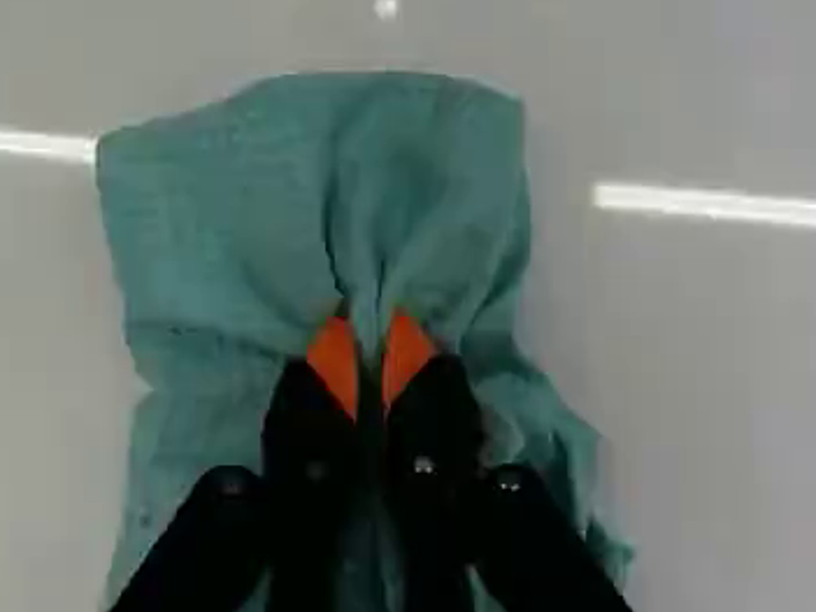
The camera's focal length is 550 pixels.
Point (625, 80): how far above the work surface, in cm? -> 0.0 centimeters
